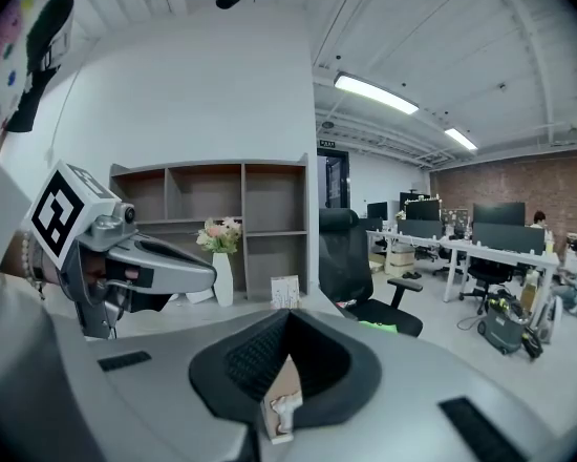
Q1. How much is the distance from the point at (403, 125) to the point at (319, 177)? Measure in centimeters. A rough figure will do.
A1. 232 centimeters

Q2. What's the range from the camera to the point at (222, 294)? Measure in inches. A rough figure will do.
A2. 22 inches

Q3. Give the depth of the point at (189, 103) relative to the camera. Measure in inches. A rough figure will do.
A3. 24 inches

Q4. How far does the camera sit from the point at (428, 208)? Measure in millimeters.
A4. 1776 millimeters

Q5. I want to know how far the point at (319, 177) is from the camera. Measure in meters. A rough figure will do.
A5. 4.04 meters

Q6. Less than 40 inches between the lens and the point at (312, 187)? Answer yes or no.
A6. yes

